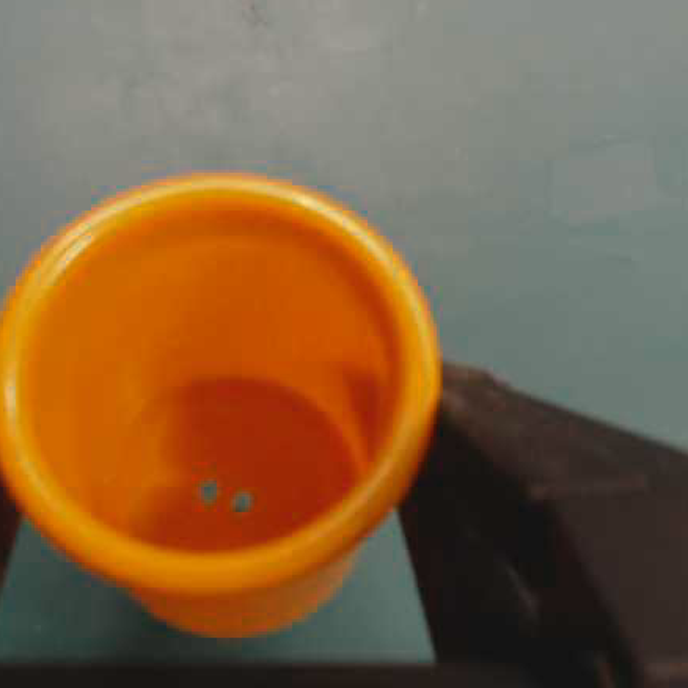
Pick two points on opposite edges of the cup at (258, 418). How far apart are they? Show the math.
Actual size ≈ 5.6 cm
Endpoints: (34, 259), (388, 511)
Size in the image = √((388 - 34)² + (511 - 259)²) = 435 px
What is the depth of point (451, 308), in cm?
21.8
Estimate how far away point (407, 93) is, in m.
0.239
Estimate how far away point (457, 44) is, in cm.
24.4
